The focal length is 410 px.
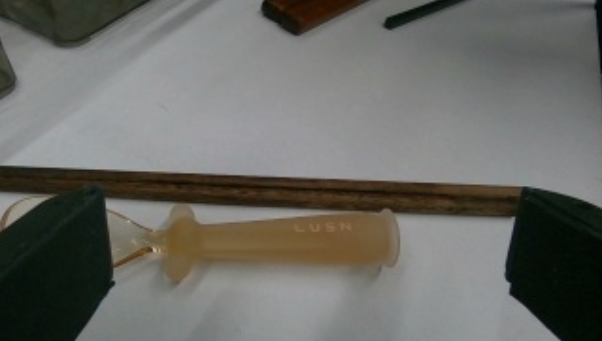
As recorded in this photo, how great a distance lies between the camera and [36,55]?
0.644 ft

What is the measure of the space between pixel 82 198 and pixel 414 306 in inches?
4.63

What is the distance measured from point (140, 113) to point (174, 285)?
86mm

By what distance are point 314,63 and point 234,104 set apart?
59mm

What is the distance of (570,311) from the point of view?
76 mm

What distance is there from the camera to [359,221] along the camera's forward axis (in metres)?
0.145

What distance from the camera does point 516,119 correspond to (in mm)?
230

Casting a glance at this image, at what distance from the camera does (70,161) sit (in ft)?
0.525

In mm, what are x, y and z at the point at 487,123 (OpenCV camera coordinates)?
(98, -25, 223)

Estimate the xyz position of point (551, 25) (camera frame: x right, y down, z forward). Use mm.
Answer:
(182, -106, 311)

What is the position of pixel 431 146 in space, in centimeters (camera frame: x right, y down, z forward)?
(6.3, -1.2, 20.4)

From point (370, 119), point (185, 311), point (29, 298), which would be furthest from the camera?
point (370, 119)

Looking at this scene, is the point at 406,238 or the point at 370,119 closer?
the point at 406,238

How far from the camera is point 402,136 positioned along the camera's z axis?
205 millimetres

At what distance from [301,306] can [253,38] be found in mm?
159

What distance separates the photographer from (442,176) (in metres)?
0.192

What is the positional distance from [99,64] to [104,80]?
1.3 cm

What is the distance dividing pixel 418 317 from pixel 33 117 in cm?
17.6

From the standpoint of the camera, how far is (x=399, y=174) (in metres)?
0.187

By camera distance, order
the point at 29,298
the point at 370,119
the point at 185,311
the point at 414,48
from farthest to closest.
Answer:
the point at 414,48 → the point at 370,119 → the point at 185,311 → the point at 29,298

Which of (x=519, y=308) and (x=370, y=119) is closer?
(x=519, y=308)

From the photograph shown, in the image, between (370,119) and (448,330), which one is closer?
(448,330)

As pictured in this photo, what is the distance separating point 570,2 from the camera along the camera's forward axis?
0.343 metres
